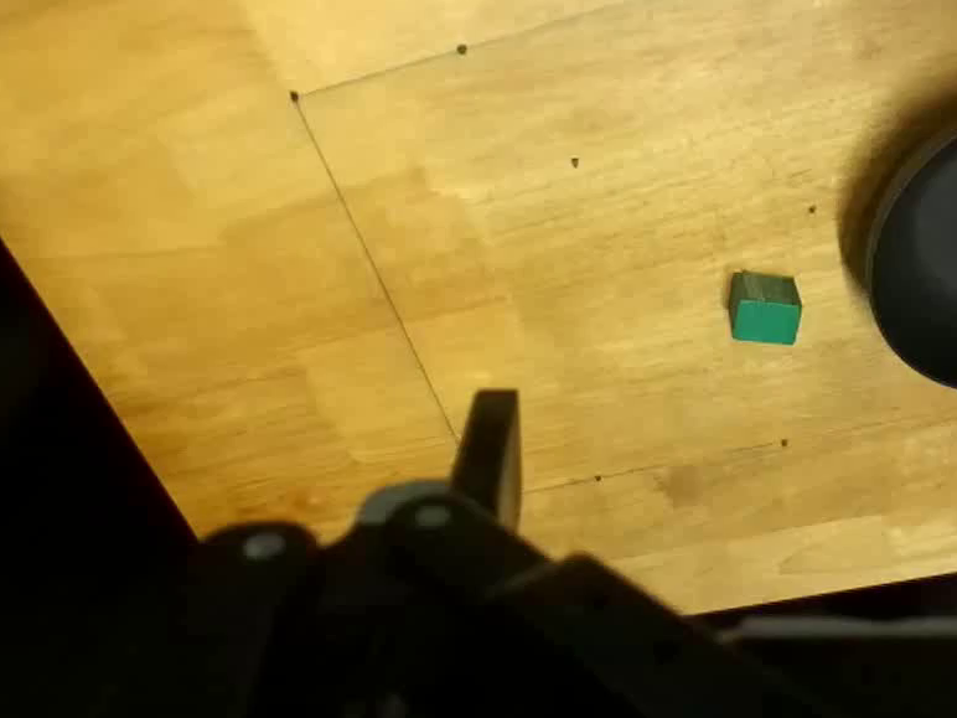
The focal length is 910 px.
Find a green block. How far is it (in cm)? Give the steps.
Position in the image: (766, 304)
Opposite edges: (729, 304), (800, 311)
Size in pixels = √((800 - 729)² + (311 - 304)²) = 71 px
Actual size ≈ 4.2 cm
Depth = focal length × actual size / size in pixels = 910 × 4.2 / 71 = 53.8 cm
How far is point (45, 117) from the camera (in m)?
0.55
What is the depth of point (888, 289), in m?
0.55
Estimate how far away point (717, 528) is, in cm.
66.9
